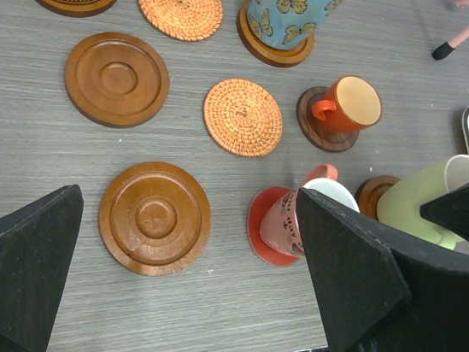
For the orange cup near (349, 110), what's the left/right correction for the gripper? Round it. Right by 0.17 meters.
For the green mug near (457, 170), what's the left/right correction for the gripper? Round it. Right by 0.28 meters.
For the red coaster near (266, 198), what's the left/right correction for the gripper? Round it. Right by 0.08 meters.
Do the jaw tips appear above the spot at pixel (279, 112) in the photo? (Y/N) N.
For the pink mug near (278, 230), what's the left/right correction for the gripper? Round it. Right by 0.08 meters.
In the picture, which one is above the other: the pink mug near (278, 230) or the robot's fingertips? The robot's fingertips.
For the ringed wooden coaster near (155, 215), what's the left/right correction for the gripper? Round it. Left by 0.03 meters.
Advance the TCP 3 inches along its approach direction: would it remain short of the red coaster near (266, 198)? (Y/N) Y.
